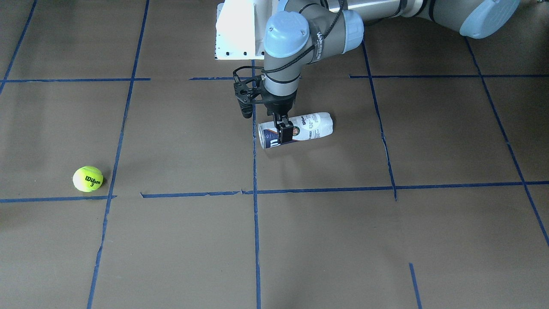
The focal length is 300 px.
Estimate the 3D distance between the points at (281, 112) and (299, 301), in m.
0.46
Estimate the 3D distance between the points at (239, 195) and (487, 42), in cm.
108.9
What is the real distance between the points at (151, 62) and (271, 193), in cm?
61.4
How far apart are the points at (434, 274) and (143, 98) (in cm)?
98.0
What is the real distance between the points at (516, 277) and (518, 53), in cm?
82.2
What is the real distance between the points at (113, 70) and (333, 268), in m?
0.92
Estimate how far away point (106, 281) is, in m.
0.73
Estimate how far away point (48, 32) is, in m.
1.03
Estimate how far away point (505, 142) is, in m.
0.93
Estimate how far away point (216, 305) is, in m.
0.72
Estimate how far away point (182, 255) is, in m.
0.76
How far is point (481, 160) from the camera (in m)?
0.91
